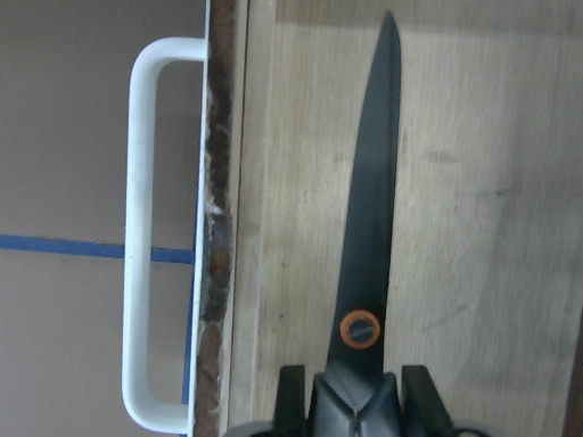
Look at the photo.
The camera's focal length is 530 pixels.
Point <550, 66> is at a depth of 9.8in.
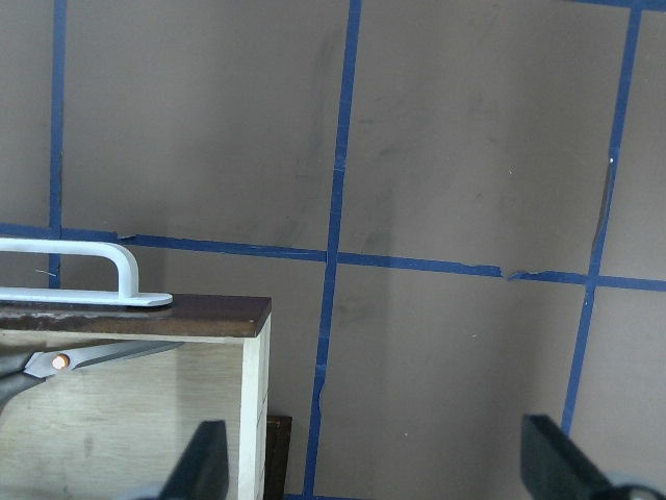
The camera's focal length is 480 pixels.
Point <264, 104> is at a depth of 16.2in.
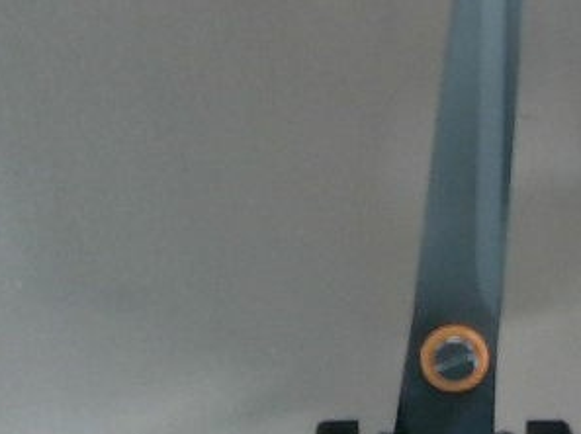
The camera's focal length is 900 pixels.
Point <337, 241> is at a depth of 8.9in.
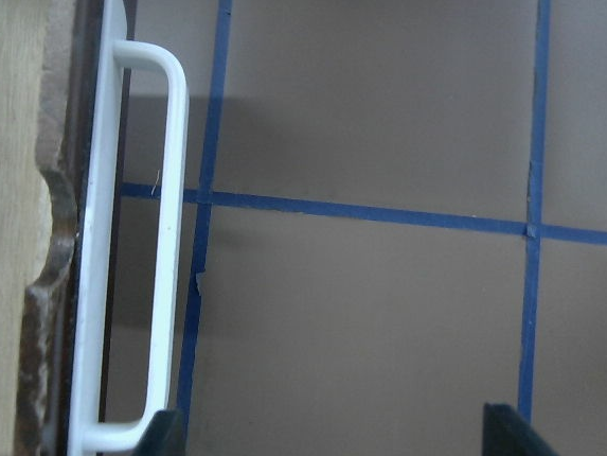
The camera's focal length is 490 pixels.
Point <347, 419> is at a depth of 13.5in.
